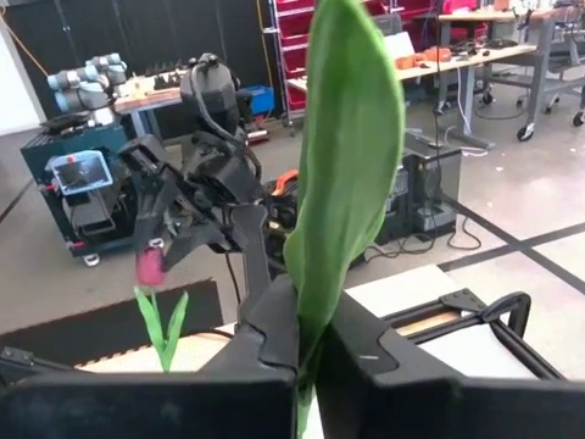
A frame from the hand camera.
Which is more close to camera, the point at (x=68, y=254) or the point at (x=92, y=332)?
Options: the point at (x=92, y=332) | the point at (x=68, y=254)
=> the point at (x=92, y=332)
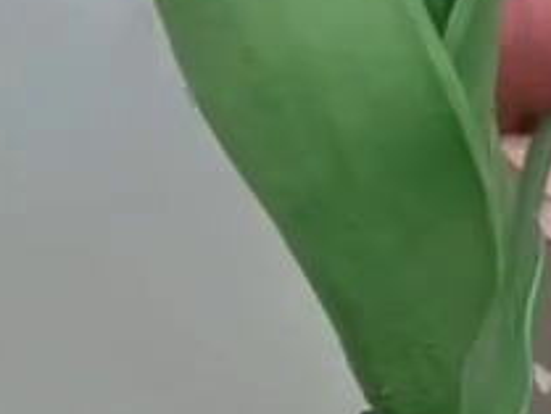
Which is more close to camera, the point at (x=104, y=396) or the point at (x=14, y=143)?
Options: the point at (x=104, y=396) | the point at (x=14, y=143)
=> the point at (x=104, y=396)
